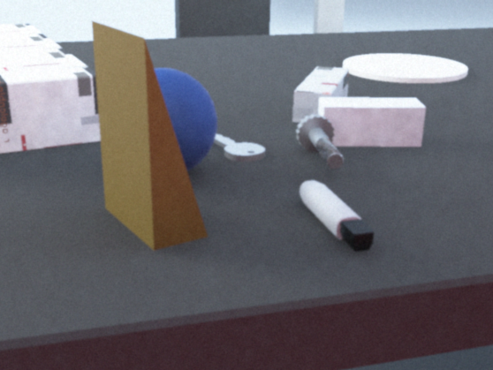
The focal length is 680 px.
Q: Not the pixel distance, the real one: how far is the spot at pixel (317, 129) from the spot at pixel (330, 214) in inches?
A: 4
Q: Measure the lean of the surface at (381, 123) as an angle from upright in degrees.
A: 0
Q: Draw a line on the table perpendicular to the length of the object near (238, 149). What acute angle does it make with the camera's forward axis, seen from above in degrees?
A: 57
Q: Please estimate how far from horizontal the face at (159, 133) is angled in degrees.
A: 90
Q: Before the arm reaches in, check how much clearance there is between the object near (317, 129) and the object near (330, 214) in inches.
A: 1
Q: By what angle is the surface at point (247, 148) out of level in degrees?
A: 2
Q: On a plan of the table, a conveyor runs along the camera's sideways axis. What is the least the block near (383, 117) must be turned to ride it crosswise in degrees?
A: 88
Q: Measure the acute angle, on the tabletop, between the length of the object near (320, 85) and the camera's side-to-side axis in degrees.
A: 74
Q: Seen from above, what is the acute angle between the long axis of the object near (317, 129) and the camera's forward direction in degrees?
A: 7
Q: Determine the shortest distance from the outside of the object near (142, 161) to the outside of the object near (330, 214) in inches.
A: 2
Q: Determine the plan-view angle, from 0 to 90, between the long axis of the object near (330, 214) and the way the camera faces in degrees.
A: 17
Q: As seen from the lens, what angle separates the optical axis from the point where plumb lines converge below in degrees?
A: 69
